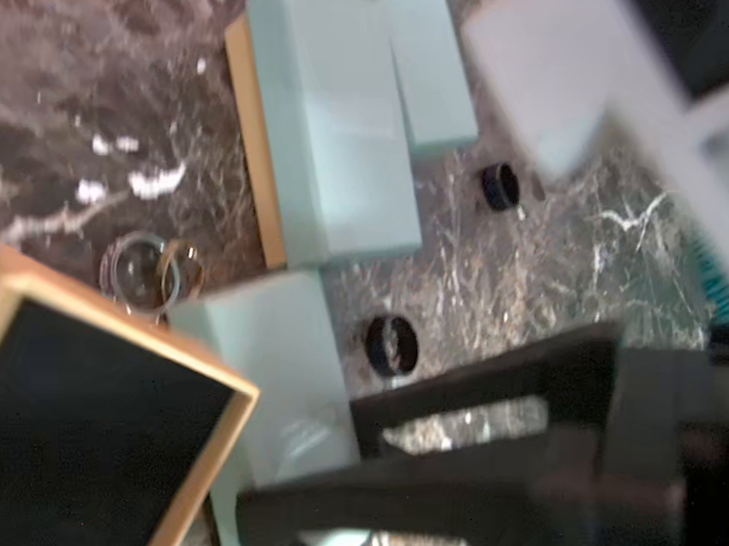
Operator: Of the spot at pixel [382, 427] and the spot at pixel [65, 239], which one is farther from the camera?
Robot: spot at pixel [382, 427]
Operator: I'd like to know the distance between the spot at pixel [65, 239] and the spot at pixel [355, 88]. (in meters)
Robot: 0.102
Operator: Judging from the image, how far is the spot at pixel [382, 427] from the spot at pixel [641, 356]? (in meters)
Robot: 0.067
